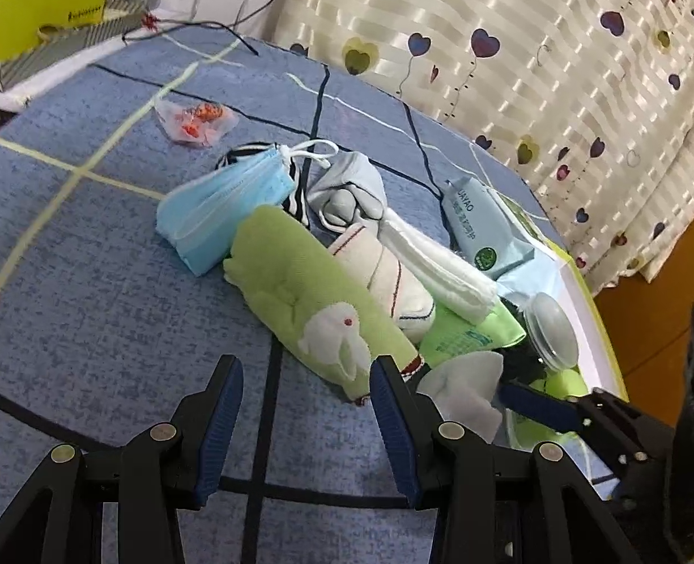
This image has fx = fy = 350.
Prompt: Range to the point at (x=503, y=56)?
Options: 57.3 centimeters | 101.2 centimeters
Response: 57.3 centimeters

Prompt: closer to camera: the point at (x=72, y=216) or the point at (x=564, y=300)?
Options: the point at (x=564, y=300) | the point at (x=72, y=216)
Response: the point at (x=72, y=216)

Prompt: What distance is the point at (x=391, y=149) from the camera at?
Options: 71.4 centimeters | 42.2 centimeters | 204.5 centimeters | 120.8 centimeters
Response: 42.2 centimeters

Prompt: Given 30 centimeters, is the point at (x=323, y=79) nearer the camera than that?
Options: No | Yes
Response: No

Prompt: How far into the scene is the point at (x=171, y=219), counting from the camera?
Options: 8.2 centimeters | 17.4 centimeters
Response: 17.4 centimeters

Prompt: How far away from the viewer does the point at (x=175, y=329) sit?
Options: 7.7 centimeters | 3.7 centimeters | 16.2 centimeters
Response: 16.2 centimeters

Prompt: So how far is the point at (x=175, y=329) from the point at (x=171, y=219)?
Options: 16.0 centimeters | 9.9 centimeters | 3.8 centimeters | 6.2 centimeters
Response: 6.2 centimeters

